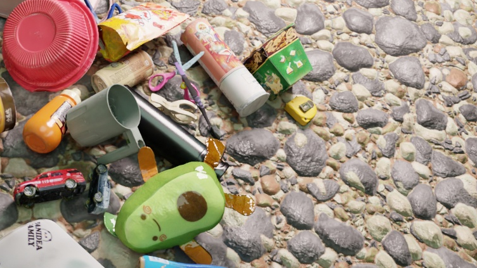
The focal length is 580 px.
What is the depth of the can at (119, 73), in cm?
111.5
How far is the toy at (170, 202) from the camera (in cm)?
96.9
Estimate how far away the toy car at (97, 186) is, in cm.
99.2
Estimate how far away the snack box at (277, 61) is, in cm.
119.6
